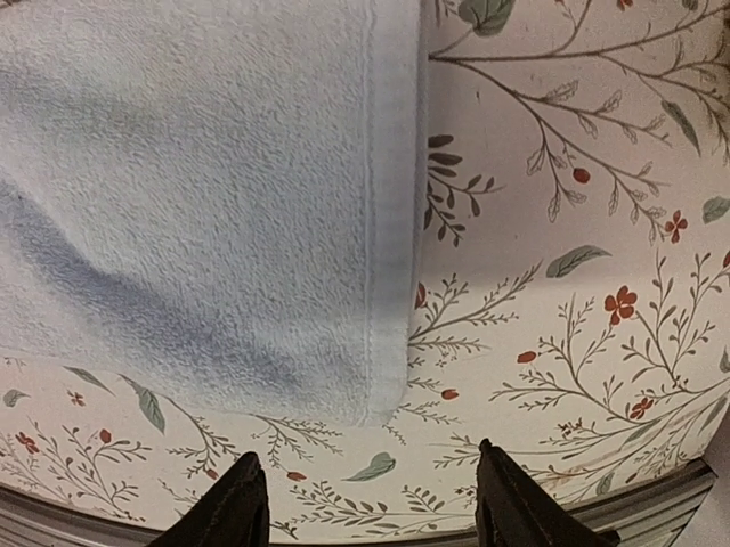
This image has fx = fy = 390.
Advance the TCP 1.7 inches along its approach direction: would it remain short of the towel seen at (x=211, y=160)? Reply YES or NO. YES
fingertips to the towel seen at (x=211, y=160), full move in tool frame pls Move the gripper 2.1 inches to the left, 2.7 inches up and 2.5 inches forward.
